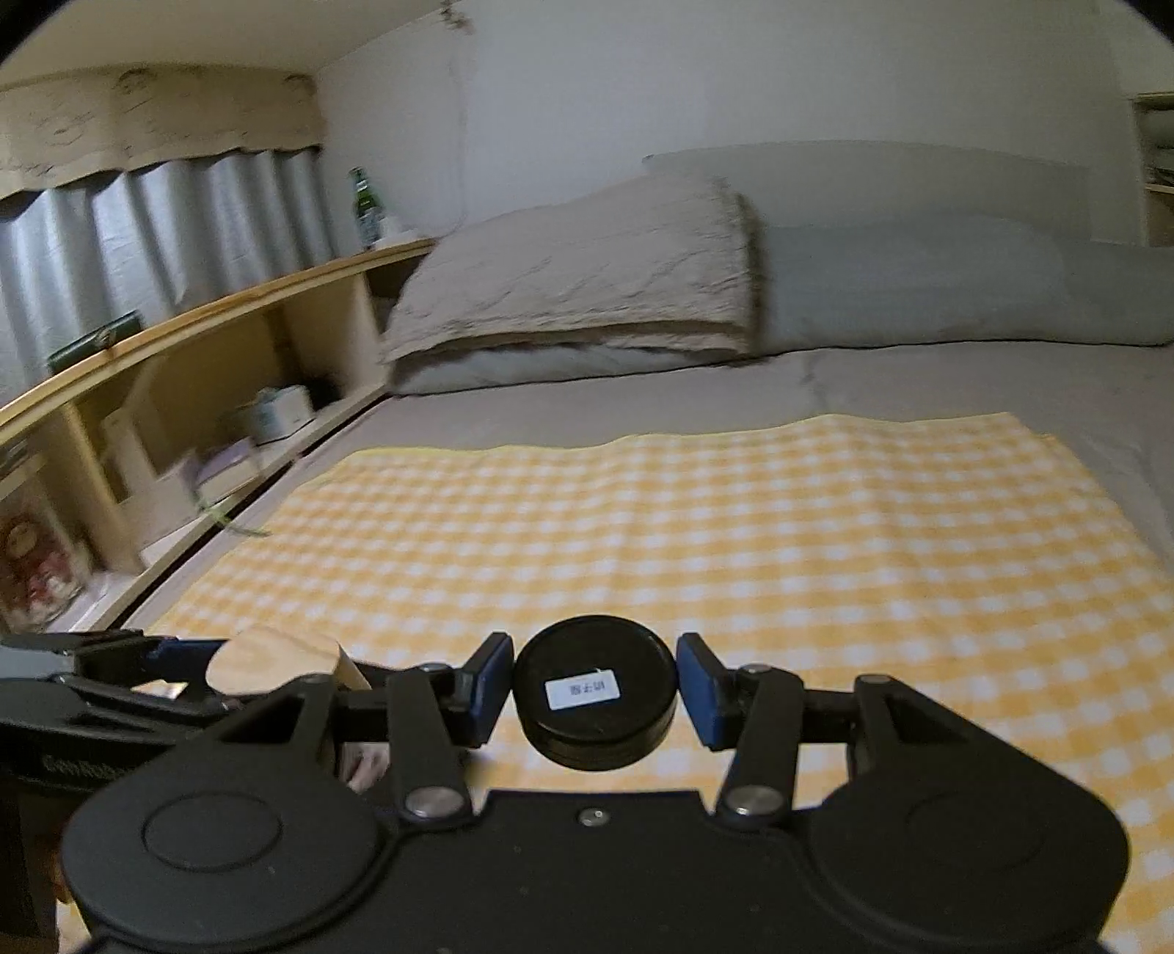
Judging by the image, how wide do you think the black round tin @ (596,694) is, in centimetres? 3.8
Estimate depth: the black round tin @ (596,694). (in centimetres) 12.3
